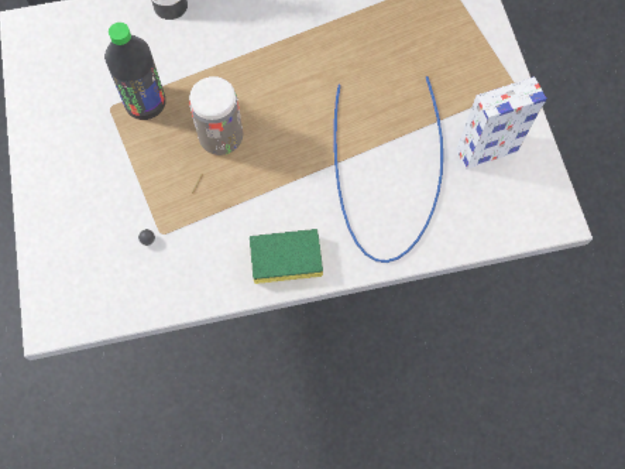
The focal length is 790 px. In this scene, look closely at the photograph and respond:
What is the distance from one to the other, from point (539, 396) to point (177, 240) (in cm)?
103.8

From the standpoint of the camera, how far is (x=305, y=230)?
3.849 feet

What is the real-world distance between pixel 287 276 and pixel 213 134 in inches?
9.40

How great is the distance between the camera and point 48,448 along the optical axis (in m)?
1.792

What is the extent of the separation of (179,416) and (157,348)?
16.9 cm

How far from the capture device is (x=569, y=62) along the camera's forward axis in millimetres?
2160

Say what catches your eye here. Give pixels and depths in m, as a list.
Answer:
- sponge (285, 256): 1.159 m
- jar (216, 116): 1.130 m

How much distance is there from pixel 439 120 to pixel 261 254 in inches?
14.42

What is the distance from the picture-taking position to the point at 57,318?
1.153 metres

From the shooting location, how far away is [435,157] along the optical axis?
1249 millimetres

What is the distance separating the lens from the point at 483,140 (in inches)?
45.48

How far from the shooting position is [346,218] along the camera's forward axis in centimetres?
120.4

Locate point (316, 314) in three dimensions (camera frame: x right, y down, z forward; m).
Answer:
(0.010, 0.192, 1.906)

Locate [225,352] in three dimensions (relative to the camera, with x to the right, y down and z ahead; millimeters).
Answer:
(-207, 278, 1872)

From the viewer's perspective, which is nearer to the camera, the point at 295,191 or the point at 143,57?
the point at 143,57

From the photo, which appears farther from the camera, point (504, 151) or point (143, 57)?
point (504, 151)

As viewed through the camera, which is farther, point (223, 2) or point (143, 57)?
point (223, 2)

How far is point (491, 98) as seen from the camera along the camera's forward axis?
1.095 meters
